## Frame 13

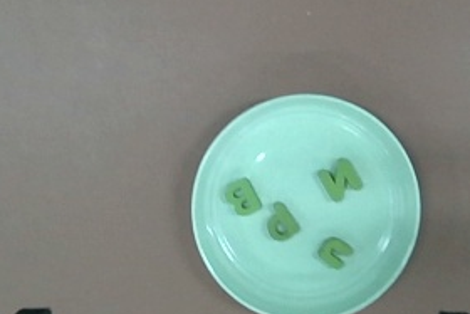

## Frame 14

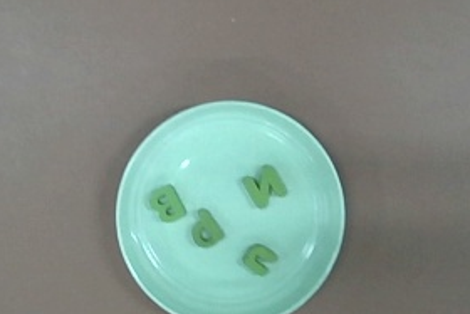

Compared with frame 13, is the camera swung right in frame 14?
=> Yes
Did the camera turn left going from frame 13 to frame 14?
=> No
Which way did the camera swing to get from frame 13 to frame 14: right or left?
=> Right
